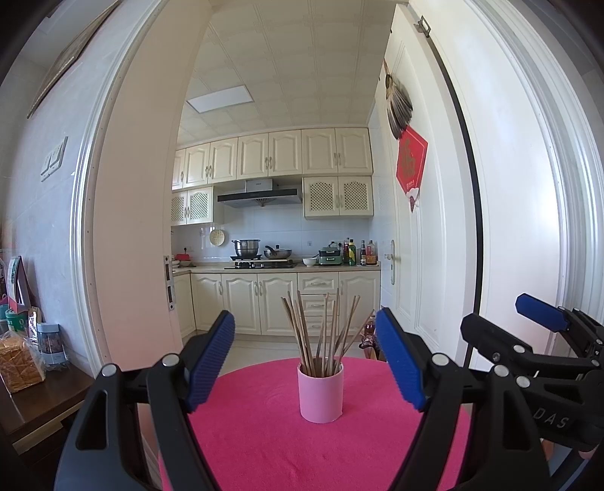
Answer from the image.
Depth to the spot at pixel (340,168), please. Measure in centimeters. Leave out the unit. 215.5
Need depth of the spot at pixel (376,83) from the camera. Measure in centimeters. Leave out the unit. 136.2
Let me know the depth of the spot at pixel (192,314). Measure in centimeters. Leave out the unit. 217.0
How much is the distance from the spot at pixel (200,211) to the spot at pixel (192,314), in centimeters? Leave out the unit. 113.2
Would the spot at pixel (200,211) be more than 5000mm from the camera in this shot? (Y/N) N
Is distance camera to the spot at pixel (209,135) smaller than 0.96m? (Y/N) N
